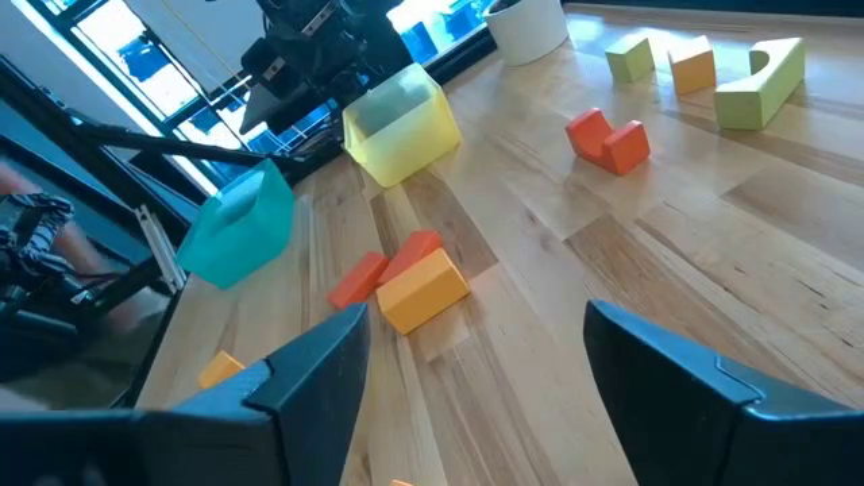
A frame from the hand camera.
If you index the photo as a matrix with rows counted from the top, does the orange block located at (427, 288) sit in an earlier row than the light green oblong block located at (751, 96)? no
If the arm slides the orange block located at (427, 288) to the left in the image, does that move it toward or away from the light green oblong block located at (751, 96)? away from
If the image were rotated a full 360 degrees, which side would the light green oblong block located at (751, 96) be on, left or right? right
